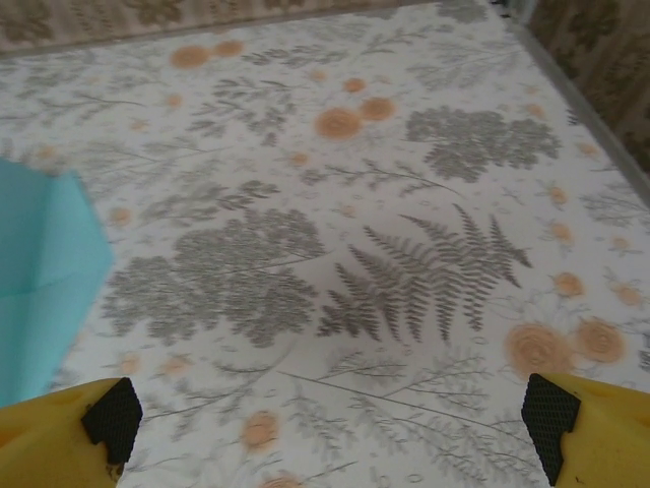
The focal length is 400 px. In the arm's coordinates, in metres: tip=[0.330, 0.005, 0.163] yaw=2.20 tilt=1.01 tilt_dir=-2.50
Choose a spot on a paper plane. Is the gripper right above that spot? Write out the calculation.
Paper plane: pixel (41, 276)
Where the gripper would land: (338, 453)
Error right in the picture ≈ -0.208 m
Error up in the picture ≈ 0.114 m
Picture right, in the arm's axes = (cos(yaw), sin(yaw)) = (cos(2.20), sin(2.20)) = (-0.589, 0.808)
Picture up, in the arm's axes = (-sin(yaw), cos(yaw)) = (-0.808, -0.589)
Move = error right * picture right + error up * picture up = -0.208 * (-0.589, 0.808) + 0.114 * (-0.808, -0.589) = (0.030, -0.235) m
Goal = tip + move = (0.330, 0.005) + (0.030, -0.235) = (0.360, -0.230) m
Distance to move = sqrt(0.030^2 + (-0.235)^2) = 0.237 m
Lined up (within 0.02 m)? 0.237 >= 0.02, so no
